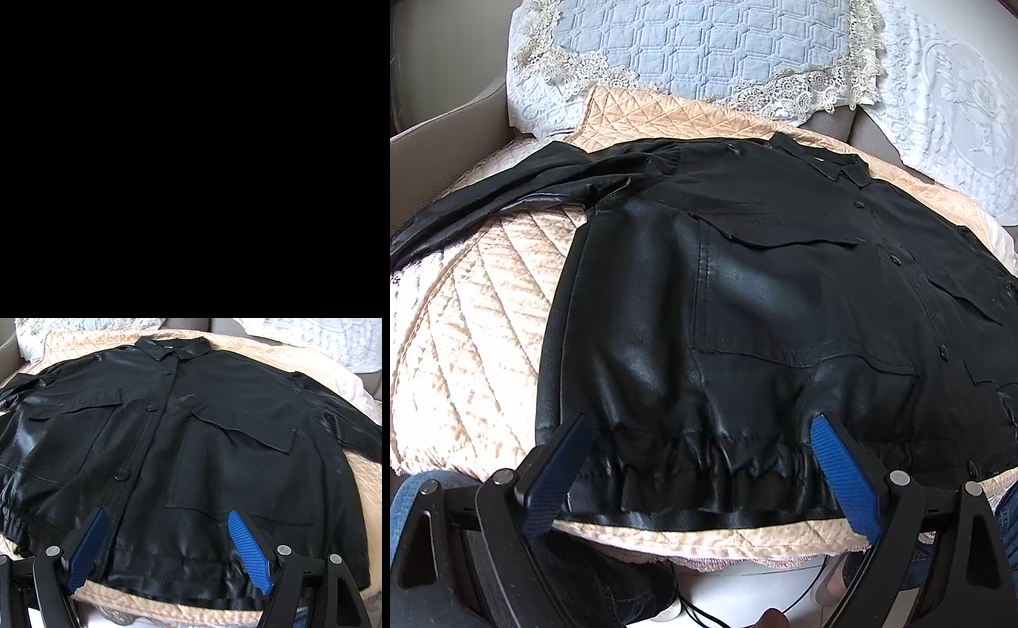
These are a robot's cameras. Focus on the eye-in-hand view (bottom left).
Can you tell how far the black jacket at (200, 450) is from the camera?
~24.1 centimeters.
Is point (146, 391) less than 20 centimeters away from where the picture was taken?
No.
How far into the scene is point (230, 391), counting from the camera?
~33.7 centimeters.
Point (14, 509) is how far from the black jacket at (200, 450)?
~23.5 centimeters.
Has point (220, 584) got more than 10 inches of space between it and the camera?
No.
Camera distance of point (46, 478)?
~17.8 centimeters.
